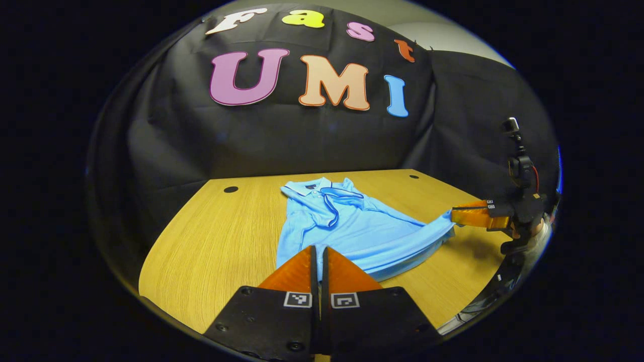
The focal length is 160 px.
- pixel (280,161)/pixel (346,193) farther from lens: pixel (280,161)
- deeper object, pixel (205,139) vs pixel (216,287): pixel (205,139)
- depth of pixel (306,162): 26.5 inches
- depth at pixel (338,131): 25.8 inches
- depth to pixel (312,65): 19.3 inches
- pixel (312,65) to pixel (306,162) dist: 19.2 inches
